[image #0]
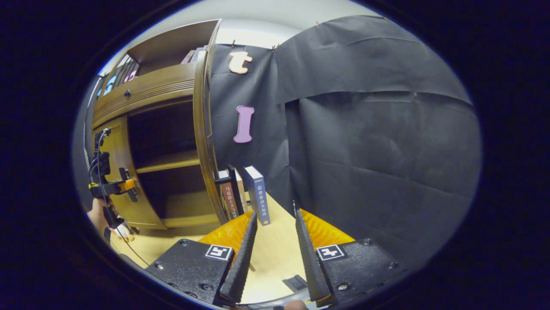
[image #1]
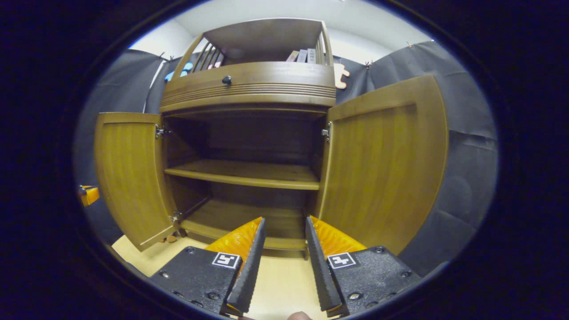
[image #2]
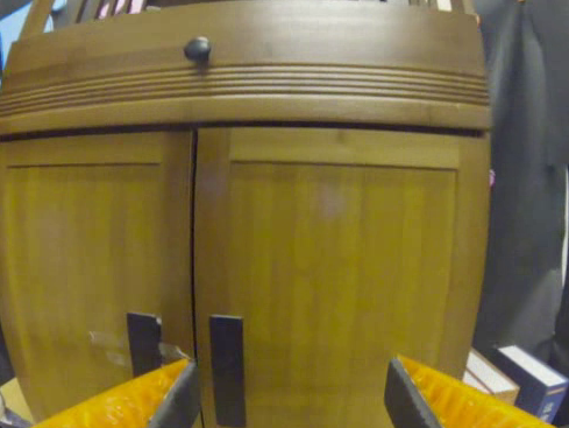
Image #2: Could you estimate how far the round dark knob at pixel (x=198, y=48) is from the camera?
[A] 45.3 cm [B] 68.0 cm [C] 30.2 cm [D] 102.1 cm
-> C
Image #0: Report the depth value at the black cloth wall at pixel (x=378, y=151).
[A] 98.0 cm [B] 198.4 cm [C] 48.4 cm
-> C
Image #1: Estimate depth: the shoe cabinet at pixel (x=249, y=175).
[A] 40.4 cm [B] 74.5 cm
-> A
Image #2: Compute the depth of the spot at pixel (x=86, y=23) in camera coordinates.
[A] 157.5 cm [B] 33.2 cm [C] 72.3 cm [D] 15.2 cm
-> B
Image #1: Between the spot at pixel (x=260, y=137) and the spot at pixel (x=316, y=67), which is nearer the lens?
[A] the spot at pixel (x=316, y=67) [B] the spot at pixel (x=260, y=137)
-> A
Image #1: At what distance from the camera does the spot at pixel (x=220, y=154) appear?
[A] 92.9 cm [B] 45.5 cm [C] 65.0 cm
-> C
